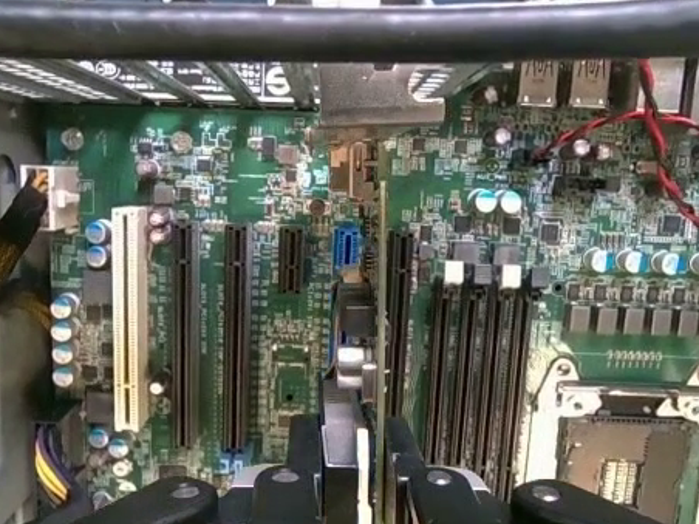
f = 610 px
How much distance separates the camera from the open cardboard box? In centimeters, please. no open cardboard box in this image
Point to a CPU socket. [620, 456]
